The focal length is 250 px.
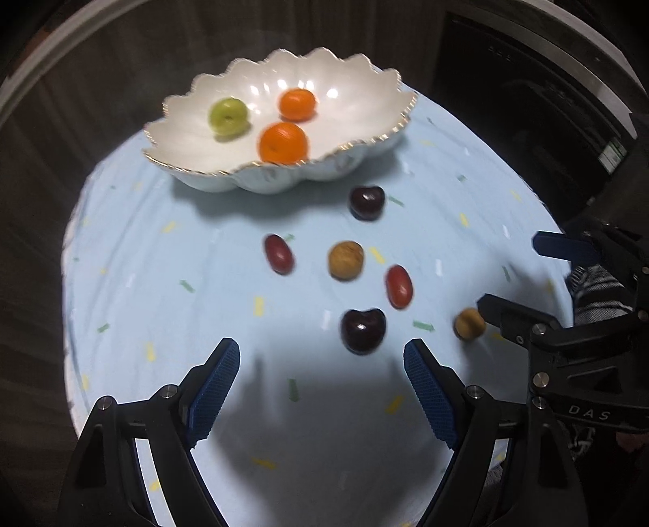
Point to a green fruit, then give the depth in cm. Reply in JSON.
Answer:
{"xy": [227, 115], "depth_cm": 22.0}

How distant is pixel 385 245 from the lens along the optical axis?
19.2 centimetres

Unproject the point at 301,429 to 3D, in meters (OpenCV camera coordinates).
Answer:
(-0.013, 0.098, 0.137)

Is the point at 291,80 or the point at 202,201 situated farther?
the point at 291,80

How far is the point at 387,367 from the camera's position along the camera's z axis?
15.3 cm

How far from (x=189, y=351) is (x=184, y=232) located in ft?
0.35

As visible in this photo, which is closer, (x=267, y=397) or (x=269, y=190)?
(x=267, y=397)

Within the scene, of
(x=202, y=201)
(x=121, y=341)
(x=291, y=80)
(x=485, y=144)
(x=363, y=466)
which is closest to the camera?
(x=363, y=466)

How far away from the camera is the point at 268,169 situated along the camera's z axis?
0.15 m

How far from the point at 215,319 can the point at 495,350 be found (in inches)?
8.39

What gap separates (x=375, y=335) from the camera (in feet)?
0.48

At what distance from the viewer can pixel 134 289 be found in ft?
0.58

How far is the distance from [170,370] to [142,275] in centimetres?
9.2

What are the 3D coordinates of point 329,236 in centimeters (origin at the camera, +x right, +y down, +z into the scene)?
(0.6, -3.2, 19.7)

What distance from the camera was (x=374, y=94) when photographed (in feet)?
0.78

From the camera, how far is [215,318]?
6.71 inches

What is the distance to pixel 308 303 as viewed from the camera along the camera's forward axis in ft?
0.57

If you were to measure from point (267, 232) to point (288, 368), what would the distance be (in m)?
0.11

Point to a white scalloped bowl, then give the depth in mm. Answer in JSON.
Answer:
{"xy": [365, 134], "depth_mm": 237}
